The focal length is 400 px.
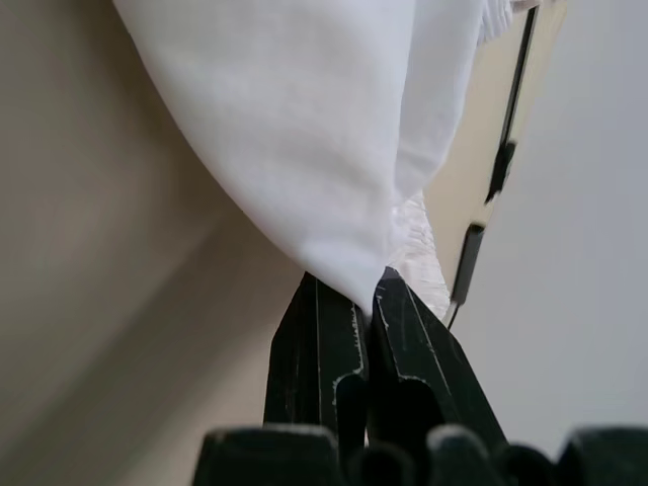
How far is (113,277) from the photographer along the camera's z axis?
75 mm

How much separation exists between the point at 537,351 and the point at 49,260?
23.02 inches

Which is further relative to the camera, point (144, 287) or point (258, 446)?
point (144, 287)

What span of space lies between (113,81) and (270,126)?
0.087 ft

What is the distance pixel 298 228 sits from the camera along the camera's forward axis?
0.065m

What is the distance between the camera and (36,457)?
80 millimetres

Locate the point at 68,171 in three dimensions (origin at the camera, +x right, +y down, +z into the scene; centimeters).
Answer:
(-4.0, -1.1, 6.3)

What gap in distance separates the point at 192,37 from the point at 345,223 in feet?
0.128

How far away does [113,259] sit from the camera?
0.240ft

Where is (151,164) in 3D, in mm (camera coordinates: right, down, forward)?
(-29, -13, 69)

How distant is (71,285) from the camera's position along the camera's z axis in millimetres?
70

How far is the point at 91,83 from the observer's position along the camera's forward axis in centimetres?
6.3

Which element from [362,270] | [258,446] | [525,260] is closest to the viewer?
[258,446]

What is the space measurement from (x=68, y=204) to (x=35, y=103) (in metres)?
0.015

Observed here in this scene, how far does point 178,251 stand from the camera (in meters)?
0.081

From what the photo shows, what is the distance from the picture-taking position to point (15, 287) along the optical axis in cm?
6.3

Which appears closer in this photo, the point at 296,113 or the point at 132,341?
the point at 296,113

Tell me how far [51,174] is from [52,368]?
0.124 ft

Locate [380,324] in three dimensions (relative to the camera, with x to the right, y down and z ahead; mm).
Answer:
(10, 13, 64)

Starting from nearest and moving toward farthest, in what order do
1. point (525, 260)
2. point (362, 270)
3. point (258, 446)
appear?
point (258, 446)
point (362, 270)
point (525, 260)

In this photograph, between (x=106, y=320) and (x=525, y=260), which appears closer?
(x=106, y=320)

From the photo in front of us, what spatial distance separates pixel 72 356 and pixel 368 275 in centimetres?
5.9

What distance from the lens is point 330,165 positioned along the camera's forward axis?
6.5 cm
